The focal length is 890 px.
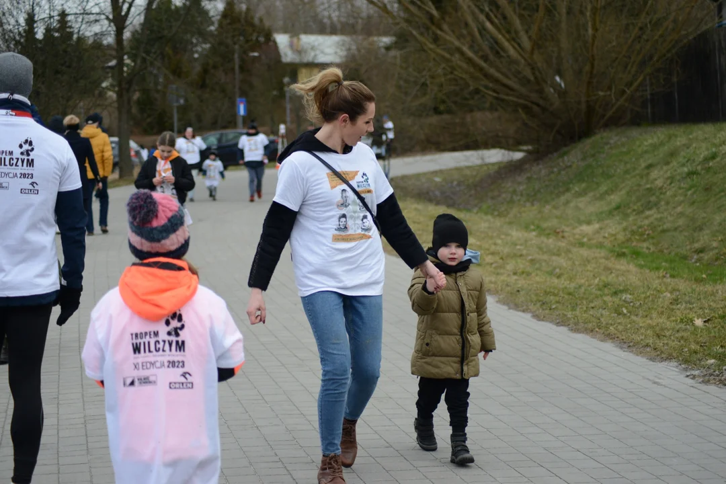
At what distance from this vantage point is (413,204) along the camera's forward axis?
62.4 ft

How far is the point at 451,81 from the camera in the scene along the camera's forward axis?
76.7ft

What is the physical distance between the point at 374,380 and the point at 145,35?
2772cm

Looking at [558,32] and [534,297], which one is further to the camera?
[558,32]

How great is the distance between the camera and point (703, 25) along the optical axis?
19.1m

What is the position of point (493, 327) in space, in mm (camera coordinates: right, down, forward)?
(1220, 799, 8328)

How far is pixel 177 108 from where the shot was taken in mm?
57625

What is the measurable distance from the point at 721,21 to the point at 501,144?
253 inches

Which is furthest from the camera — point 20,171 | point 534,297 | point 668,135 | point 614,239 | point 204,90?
point 204,90

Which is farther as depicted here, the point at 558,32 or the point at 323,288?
the point at 558,32

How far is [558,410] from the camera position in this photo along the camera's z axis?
5.82 metres

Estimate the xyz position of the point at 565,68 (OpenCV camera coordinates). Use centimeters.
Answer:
(471, -405, 2083)

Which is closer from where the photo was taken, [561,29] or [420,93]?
[561,29]

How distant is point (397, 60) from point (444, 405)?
63.1 feet

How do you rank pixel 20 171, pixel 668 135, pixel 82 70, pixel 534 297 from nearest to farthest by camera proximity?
pixel 20 171 < pixel 534 297 < pixel 668 135 < pixel 82 70

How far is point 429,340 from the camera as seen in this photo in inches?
186

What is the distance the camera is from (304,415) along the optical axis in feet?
18.6

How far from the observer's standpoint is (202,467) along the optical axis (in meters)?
2.93

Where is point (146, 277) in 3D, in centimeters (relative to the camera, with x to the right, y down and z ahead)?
(-71, 12, 292)

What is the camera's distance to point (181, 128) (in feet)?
193

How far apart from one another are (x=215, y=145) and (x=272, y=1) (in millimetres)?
27192

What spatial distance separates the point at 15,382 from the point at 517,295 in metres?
6.55

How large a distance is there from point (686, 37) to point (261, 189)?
10141mm
